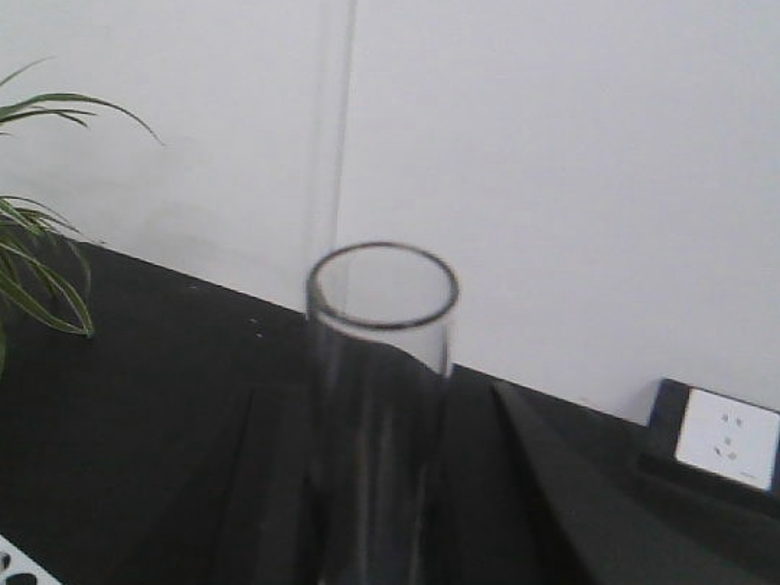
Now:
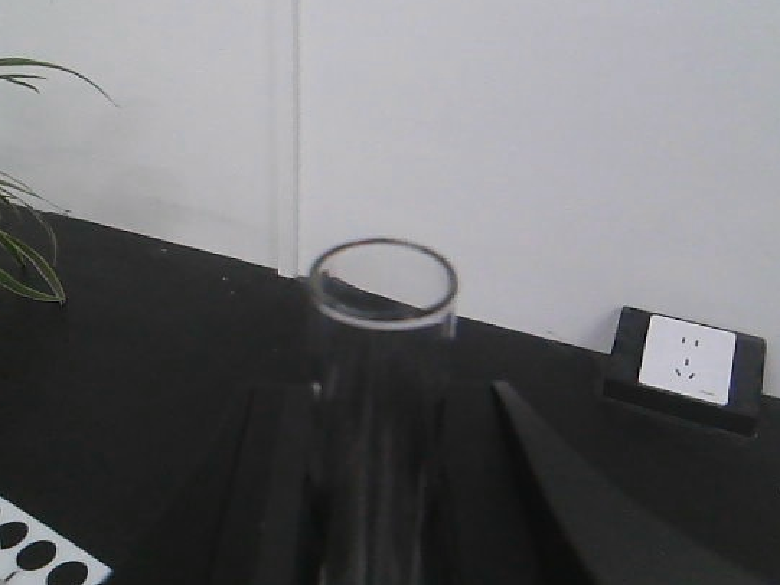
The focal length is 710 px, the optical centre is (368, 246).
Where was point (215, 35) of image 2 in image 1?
[260, 80]
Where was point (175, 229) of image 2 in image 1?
[207, 268]
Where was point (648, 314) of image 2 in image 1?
[687, 388]
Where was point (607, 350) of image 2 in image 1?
[643, 422]
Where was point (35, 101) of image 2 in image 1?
[82, 136]
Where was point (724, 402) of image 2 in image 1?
[766, 486]
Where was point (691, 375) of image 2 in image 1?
[731, 455]
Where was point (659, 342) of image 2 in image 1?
[699, 417]
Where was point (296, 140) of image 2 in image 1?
[333, 187]
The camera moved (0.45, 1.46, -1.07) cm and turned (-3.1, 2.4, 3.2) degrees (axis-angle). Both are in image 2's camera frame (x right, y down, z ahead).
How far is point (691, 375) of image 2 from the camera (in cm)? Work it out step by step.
In image 1: (731, 455)
Lens distortion: small
With the camera's turn undone = (731, 455) rotated by (3.1, -2.4, -3.2) degrees = (699, 391)
Disparity in y = 391 - 375 = 16 px
Pixels from centre = 391 - 246 = 145 px
Depth = (focal length * move down - pixels from centre * move ahead) / disparity = (710 * 1.46 - 145 * (-1.07)) / 16 = (1036.6 - (-155.15)) / 16 = 1191.75 / 16 = 74.5 cm
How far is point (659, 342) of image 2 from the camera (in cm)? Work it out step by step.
In image 1: (699, 417)
Lens distortion: small
With the camera's turn undone = (699, 417) rotated by (3.1, -2.4, -3.2) degrees = (668, 357)
Disparity in y = 357 - 342 = 15 px
Pixels from centre = 357 - 246 = 111 px
Depth = (focal length * move down - pixels from centre * move ahead) / disparity = (710 * 1.46 - 111 * (-1.07)) / 15 = (1036.6 - (-118.77)) / 15 = 1155.37 / 15 = 77.0 cm
